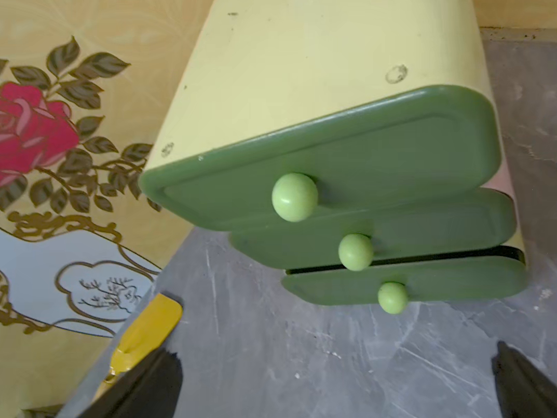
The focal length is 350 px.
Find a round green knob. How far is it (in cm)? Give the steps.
Location: (296, 193)
Edges: (294, 173), (294, 221)
Span in pixels = 221 − 173 = 48 px
Actual span ≈ 2.3 cm
Distance from the camera = focal length × actual span ÷ span in pixels = 350 × 2.3 ÷ 48 = 16.8 cm
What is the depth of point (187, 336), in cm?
41.6
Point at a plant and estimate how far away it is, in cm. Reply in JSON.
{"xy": [1, 142], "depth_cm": 41.1}
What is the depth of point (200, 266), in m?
0.47
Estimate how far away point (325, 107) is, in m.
0.15
